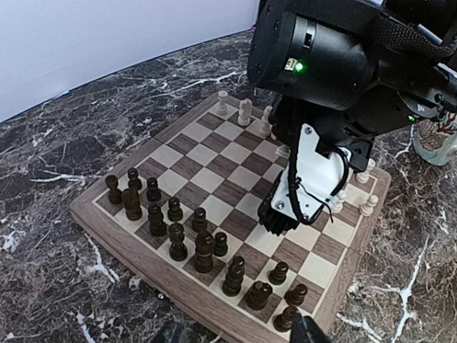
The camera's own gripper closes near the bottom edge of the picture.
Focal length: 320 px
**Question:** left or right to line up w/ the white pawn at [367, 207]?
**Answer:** Right.

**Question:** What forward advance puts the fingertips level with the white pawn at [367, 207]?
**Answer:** 9.0 in.

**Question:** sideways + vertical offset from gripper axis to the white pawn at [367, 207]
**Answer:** Right by 6.0 in / down by 3.7 in.

